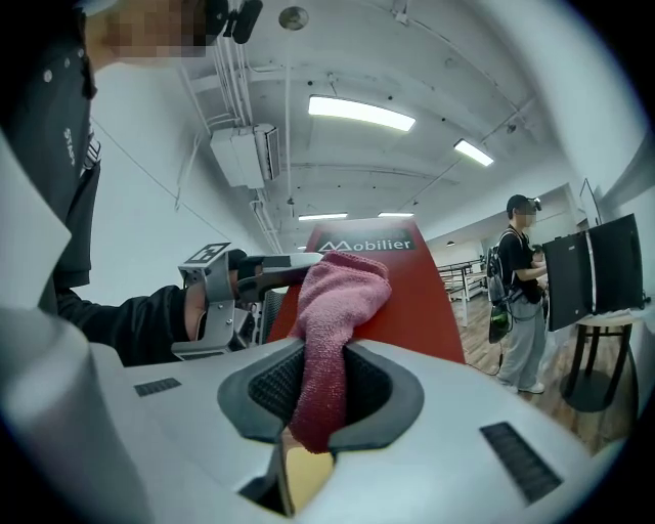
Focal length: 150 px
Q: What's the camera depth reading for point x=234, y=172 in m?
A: 1.79
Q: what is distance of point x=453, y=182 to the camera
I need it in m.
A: 3.20
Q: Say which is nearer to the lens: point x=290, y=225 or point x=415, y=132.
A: point x=415, y=132
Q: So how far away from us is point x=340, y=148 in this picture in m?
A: 2.36
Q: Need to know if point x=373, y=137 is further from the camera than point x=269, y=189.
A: no
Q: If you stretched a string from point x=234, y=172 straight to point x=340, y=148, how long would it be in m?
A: 1.77
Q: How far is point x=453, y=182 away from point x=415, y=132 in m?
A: 2.32
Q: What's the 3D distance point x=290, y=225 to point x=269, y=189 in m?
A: 2.33
